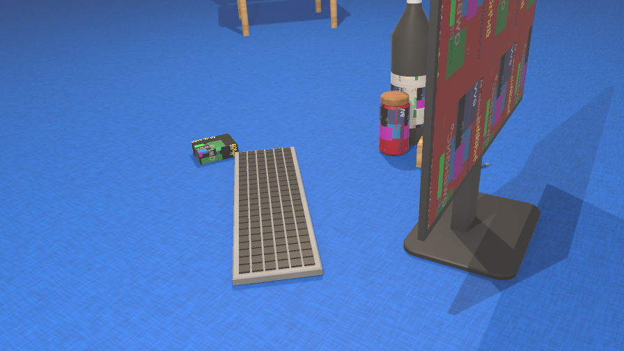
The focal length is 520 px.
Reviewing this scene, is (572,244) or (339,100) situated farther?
(339,100)

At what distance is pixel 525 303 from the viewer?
685 millimetres

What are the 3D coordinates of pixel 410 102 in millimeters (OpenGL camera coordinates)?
(208, 154, -1094)

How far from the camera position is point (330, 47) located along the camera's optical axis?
1.935 metres

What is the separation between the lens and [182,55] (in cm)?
194.8

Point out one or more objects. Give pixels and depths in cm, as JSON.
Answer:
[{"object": "bottle", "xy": [411, 63], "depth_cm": 105.5}, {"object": "monitor", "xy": [463, 131], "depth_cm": 63.2}, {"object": "keyboard", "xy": [271, 219], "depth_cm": 87.4}, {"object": "jar", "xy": [394, 122], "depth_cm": 105.5}]

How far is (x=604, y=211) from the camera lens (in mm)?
869

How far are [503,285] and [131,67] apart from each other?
1534 millimetres

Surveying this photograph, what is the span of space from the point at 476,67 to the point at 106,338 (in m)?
0.574

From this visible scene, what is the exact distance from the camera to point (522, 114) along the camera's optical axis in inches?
49.68

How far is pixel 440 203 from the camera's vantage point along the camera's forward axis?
608mm

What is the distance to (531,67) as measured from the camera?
158.8cm

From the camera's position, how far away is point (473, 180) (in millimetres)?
785

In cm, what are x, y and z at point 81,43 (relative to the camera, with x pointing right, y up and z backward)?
(-98.9, 56.5, -221.9)

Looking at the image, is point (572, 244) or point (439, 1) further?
point (572, 244)

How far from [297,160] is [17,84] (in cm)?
117.5

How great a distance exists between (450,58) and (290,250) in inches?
15.37

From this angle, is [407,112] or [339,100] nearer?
[407,112]
